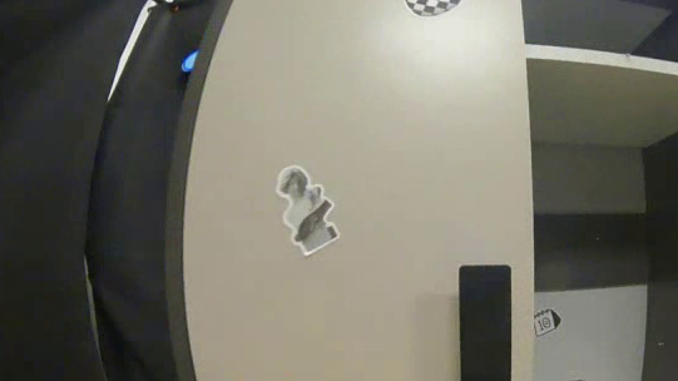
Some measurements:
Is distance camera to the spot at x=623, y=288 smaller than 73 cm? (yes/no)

Yes.

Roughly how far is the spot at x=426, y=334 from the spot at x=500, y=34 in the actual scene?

24.7 cm.

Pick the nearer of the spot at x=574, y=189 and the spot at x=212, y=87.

The spot at x=212, y=87.

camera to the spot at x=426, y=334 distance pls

23.5 cm.

